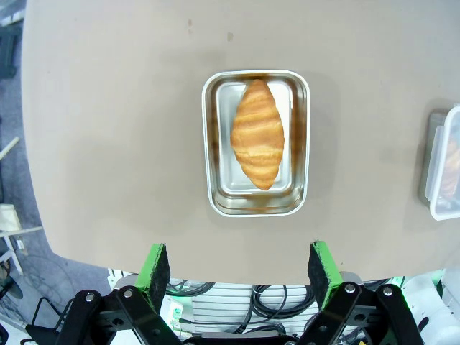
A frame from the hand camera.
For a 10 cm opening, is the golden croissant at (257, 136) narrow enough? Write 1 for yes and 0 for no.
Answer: 1
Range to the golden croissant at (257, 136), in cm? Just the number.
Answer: 31.1
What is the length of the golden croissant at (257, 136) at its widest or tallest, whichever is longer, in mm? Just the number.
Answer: 124
